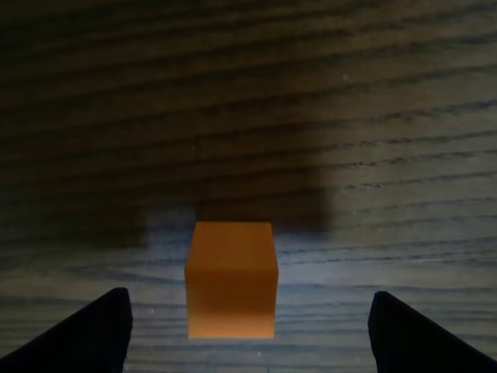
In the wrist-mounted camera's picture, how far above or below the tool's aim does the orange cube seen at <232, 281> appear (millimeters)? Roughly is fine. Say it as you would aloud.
up twelve millimetres
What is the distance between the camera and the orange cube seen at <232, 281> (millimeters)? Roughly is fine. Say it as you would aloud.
ninety millimetres
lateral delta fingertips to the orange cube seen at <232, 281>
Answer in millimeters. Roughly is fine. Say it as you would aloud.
left four millimetres
